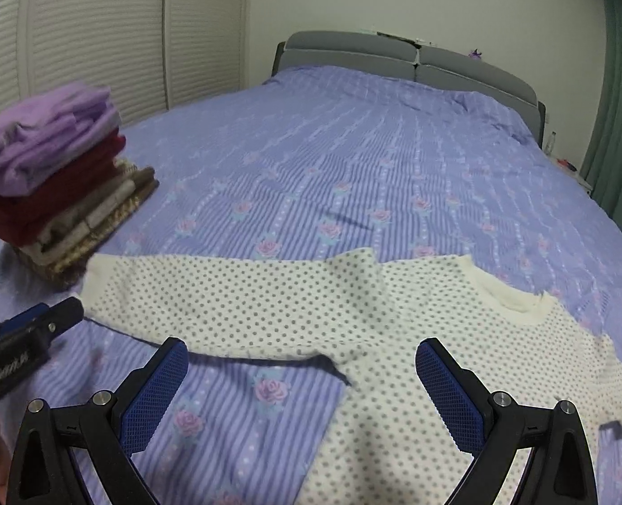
Depth of the point at x=311, y=167 from the viewer? Tell me briefly.

The point at x=311, y=167 appears at a camera distance of 0.365 m.

How far is the point at x=244, y=179 from me, looking through this camera? Tell me briefly.

In camera coordinates, the point at x=244, y=179 has a depth of 0.334 m.

Can you tell if the point at x=362, y=242 is more than 0.5 m away from the camera? Answer yes or no.

no

Is the separation between the point at x=457, y=90 and the camera under 1 m? Answer yes or no.

no

